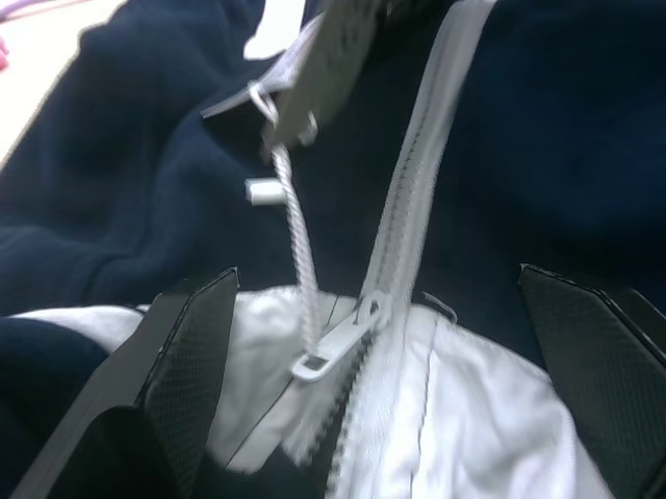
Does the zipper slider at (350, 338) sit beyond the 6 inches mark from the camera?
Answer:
No.
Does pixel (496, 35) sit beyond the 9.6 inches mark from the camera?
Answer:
No.
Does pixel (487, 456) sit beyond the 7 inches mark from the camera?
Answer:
No.
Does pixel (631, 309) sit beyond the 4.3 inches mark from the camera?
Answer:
No.
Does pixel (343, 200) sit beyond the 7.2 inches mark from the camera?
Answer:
No.
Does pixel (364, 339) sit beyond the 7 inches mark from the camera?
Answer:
No.
